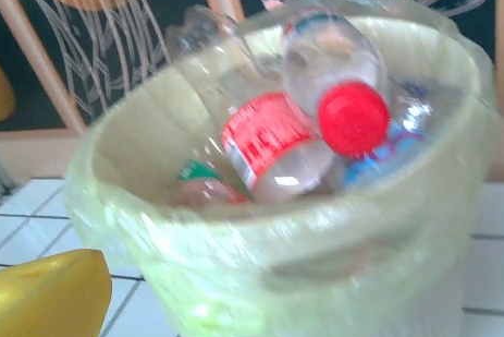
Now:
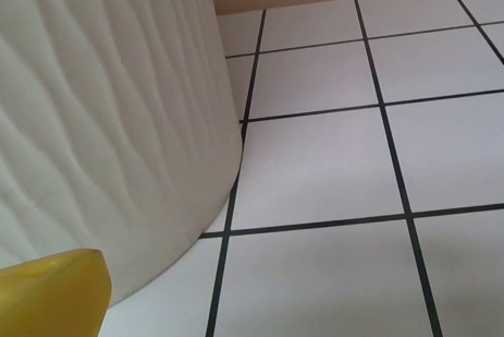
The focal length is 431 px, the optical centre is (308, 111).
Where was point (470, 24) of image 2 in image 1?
out of view
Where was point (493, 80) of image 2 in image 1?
out of view
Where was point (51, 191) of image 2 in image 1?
out of view
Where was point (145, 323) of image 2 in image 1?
out of view
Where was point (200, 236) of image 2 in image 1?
out of view
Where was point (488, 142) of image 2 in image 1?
out of view
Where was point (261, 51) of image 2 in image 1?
hidden
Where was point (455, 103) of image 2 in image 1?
out of view
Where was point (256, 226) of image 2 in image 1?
out of view
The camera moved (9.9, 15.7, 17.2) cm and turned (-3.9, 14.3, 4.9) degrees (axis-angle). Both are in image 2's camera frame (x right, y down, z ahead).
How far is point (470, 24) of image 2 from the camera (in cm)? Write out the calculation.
Same point in image 1: out of view, so can't triangulate
Depth by eye ≈ 38.6 cm
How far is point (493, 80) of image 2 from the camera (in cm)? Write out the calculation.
Same point in image 1: out of view, so can't triangulate
Depth by eye ≈ 31.5 cm
